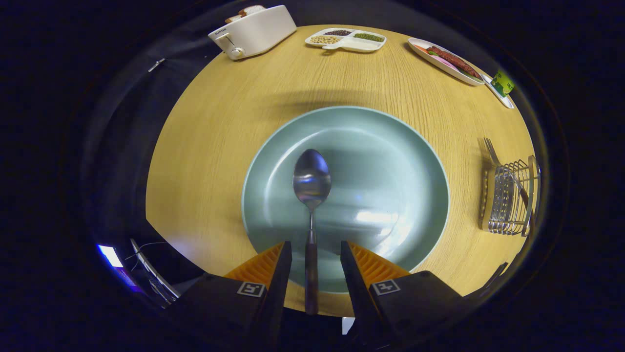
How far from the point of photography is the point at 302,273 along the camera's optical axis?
14.3cm

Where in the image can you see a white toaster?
(254, 30)

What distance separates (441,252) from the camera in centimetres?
13.1

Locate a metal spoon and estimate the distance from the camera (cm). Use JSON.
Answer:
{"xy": [312, 183], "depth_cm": 14.8}

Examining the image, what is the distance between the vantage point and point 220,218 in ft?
0.613

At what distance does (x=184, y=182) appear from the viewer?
0.693ft

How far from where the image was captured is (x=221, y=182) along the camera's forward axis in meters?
0.194

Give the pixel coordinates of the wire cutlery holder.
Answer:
(510, 203)

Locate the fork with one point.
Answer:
(493, 152)

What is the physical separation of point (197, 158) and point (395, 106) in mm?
316

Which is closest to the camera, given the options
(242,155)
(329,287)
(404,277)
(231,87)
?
(404,277)

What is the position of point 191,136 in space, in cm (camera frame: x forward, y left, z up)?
(22.8, 24.3, 10.3)

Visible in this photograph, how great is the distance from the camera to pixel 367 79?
184mm

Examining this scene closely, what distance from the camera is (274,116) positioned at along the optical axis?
196 mm

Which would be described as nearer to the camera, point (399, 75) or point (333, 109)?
point (333, 109)

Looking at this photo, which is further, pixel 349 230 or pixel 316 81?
pixel 316 81

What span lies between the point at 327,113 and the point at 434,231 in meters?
0.181

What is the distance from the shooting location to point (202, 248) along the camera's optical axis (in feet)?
0.617

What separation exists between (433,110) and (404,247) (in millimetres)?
212

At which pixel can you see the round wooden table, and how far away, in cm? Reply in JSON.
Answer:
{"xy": [210, 146], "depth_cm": 21.0}

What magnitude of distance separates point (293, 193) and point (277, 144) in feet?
0.208

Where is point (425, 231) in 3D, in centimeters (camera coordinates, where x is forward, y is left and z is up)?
(13.2, -11.4, -5.8)

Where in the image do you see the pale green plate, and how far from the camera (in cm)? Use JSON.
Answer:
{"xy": [390, 161], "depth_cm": 15.7}
